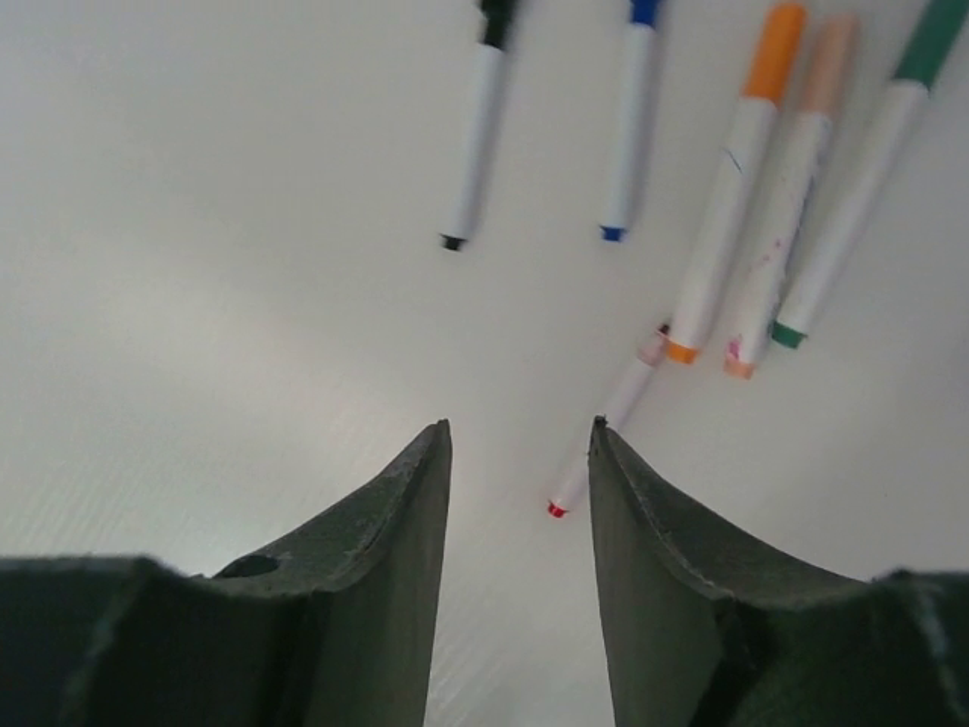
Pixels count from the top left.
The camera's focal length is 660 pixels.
**Question:** Going by the photo, to move the blue-ended pen at (x=635, y=102) to where the green-ended pen at (x=906, y=97) is, would you go right or left?
(A) left (B) right
**Answer:** (B) right

**Question:** Would the fingertips undershoot the green-ended pen at (x=906, y=97) if the gripper advanced 80 mm?
(A) No (B) Yes
**Answer:** (B) Yes

